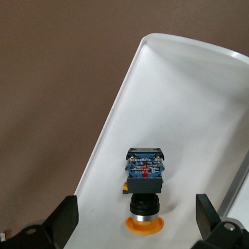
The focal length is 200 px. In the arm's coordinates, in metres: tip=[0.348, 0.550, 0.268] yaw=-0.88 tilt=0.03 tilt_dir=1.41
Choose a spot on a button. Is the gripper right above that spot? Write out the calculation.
Button: at (144, 179)
Spot straight below the gripper: (139, 184)
Gap right in the image ≈ 0.005 m
Gap up in the image ≈ 0.005 m
Image right, in the arm's axes = (cos(yaw), sin(yaw)) = (cos(-0.88), sin(-0.88)) = (0.637, -0.771)
Image up, in the arm's axes = (-sin(yaw), cos(yaw)) = (0.771, 0.637)
Move = gap right · image right + gap up · image up = 0.005 · (0.637, -0.771) + 0.005 · (0.771, 0.637) = (0.007, -0.001) m
New position = tip + move = (0.348, 0.550) + (0.007, -0.001) = (0.355, 0.549) m
Length of the move = √(0.007² + (-0.001)²) = 0.007 m
Lined up (within 0.02 m)? 0.007 < 0.02, so yes
